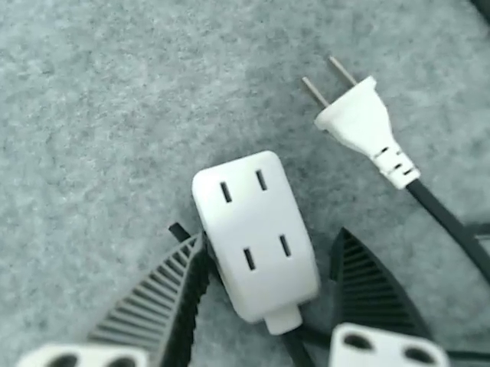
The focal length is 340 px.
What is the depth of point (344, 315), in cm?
8.5
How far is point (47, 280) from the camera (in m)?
0.142
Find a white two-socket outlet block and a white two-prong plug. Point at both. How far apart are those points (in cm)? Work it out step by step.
White two-socket outlet block: at (243, 198), depth ≈ 11.8 cm
White two-prong plug: at (356, 118), depth ≈ 12.1 cm
Gap in the image plane ≈ 4.8 cm
Depth gap = 12.1 − 11.8 = 0.3 cm
Straight-line distance = √(gap in the image plane² + depth gap²) = √(4.8² + 0.3²) = 4.8 cm
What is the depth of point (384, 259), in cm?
12.2
